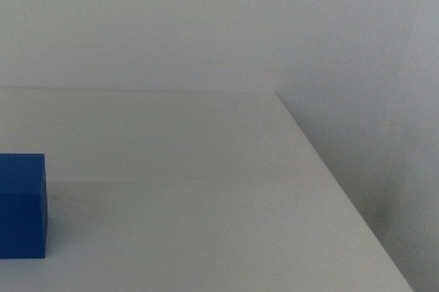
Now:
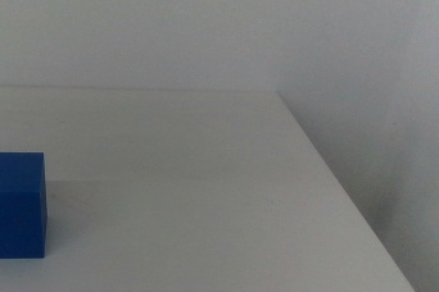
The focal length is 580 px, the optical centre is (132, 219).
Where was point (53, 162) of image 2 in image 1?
[54, 163]
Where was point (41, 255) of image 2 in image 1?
[42, 255]
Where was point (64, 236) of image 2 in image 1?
[65, 237]
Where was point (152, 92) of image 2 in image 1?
[152, 94]
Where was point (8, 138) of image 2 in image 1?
[9, 140]
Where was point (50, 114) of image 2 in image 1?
[51, 115]
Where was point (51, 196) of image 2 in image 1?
[52, 197]
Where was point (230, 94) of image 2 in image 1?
[230, 95]
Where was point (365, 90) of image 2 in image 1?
[364, 91]
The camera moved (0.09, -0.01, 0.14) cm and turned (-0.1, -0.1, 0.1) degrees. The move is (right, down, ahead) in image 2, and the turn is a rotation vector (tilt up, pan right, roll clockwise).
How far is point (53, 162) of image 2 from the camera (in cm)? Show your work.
In image 1: (54, 163)
Lens distortion: small
Corrected for the turn = (54, 163) rotated by (0.1, 0.1, -0.1) degrees = (55, 162)
Shift in x = 55 - 53 = 2 px, too small to triangulate
Depth ≈ 49.9 cm
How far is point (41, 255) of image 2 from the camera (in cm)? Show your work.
In image 1: (42, 255)
Lens distortion: small
Corrected for the turn = (42, 255) rotated by (0.1, 0.1, -0.1) degrees = (43, 254)
Shift in x = 43 - 41 = 2 px, too small to triangulate
Depth ≈ 38.6 cm
